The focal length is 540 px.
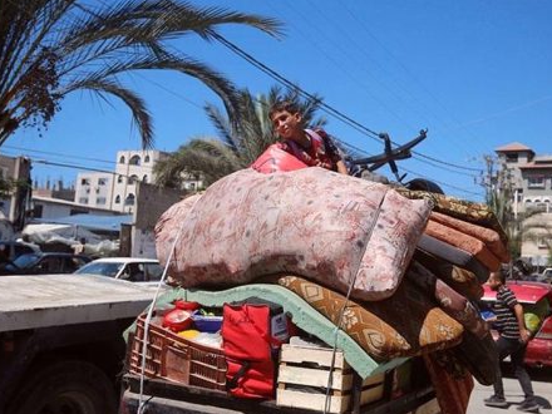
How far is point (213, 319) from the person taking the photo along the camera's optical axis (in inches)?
131

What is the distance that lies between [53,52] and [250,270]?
20.1ft

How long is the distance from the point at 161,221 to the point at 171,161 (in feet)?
49.5

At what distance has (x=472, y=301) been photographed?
3674 millimetres

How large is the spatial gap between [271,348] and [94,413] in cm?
224

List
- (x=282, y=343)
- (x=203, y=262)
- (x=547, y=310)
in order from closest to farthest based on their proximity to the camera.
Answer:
(x=282, y=343) < (x=203, y=262) < (x=547, y=310)

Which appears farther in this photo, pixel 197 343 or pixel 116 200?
pixel 116 200

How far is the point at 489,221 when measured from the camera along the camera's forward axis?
3783 mm

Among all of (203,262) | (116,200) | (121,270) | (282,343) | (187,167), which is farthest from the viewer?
(116,200)

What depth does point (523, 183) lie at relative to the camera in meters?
62.3

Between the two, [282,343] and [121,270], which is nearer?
[282,343]

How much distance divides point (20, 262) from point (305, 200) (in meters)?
16.5

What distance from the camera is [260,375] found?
9.37 ft

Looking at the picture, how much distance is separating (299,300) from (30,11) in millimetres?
6404

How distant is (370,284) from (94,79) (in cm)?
721

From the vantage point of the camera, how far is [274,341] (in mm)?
2944

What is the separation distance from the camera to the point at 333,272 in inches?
115

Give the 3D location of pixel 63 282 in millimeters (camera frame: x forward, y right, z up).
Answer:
(5298, -1937, -707)

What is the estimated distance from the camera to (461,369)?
373 cm

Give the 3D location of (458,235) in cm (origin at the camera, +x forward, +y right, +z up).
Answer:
(359, 125, -19)

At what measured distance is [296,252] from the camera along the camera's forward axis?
3.04m

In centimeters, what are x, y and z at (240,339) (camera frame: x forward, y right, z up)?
(287, -18, -69)

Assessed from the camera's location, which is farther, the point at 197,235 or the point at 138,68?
the point at 138,68
